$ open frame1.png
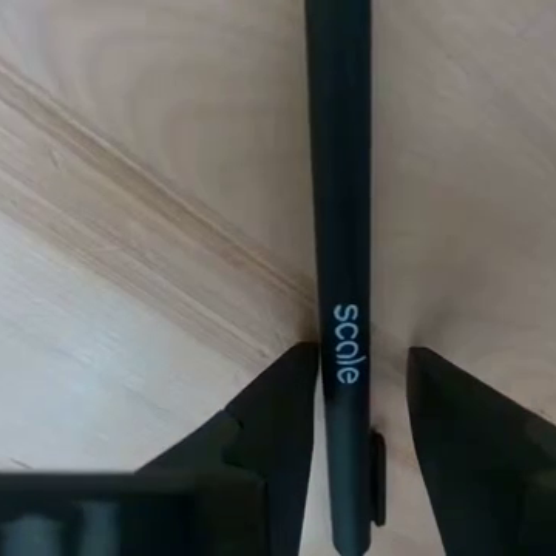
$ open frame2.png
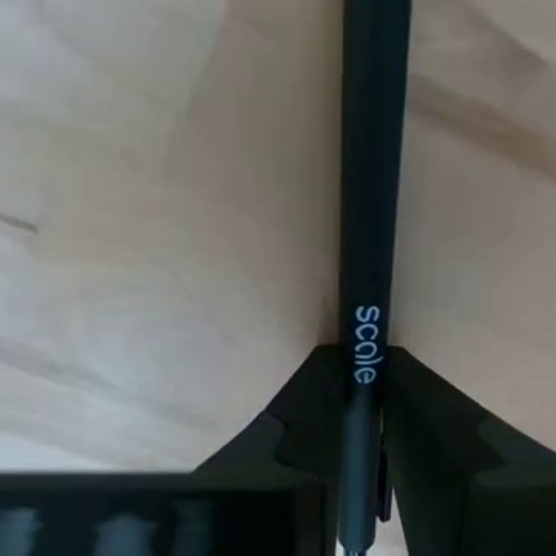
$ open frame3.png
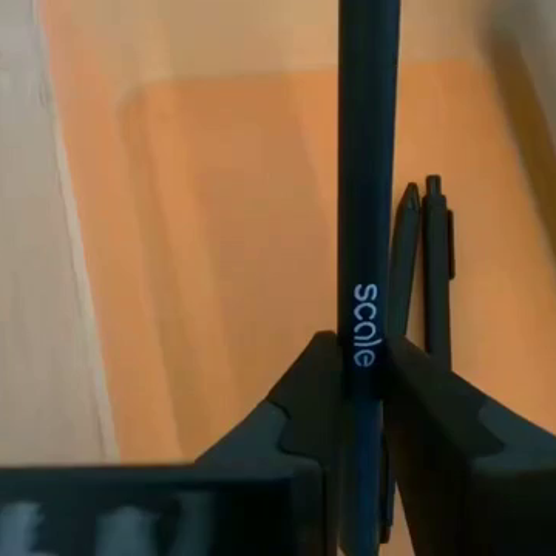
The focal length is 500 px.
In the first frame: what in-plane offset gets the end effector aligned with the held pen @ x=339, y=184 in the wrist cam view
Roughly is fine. left: 0.01 metres; up: 0.04 metres
